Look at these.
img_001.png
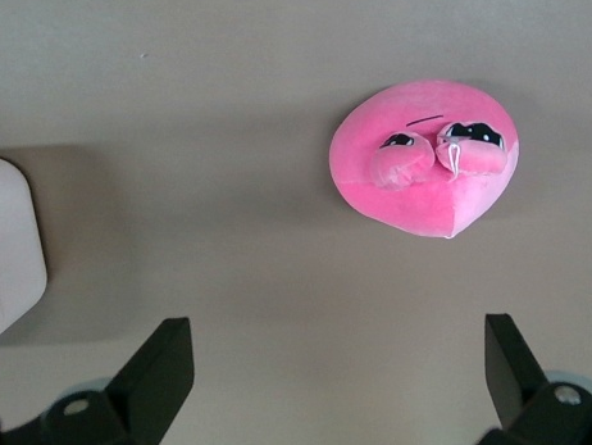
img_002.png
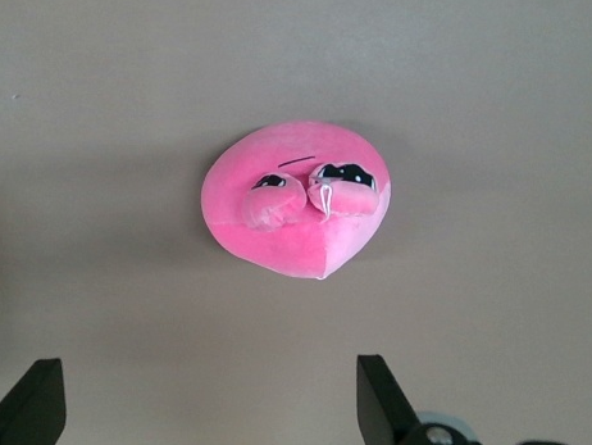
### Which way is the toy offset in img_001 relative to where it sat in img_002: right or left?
right

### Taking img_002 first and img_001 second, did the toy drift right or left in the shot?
right

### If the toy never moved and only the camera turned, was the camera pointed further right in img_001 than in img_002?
no

